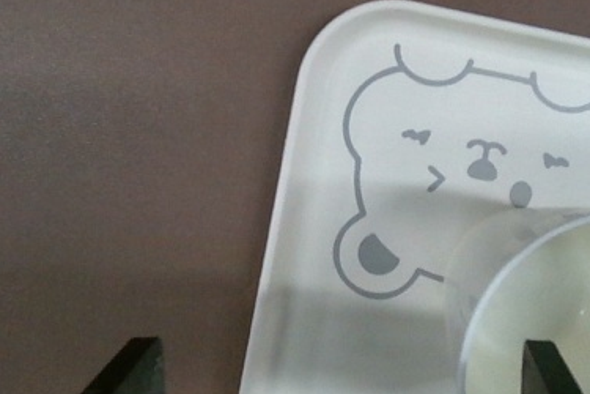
In image coordinates, is the end effector's position left of the tray @ (436, 118)? Answer in JSON.
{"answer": true}
With this view, which vertical direction should the gripper go to avoid bumping into the tray @ (436, 118)? Answer in JSON.
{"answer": "down"}
